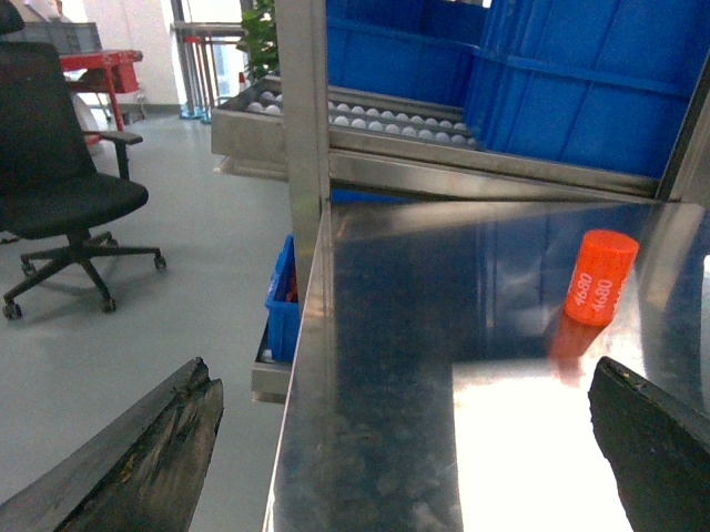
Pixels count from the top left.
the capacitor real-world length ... 9.3 centimetres
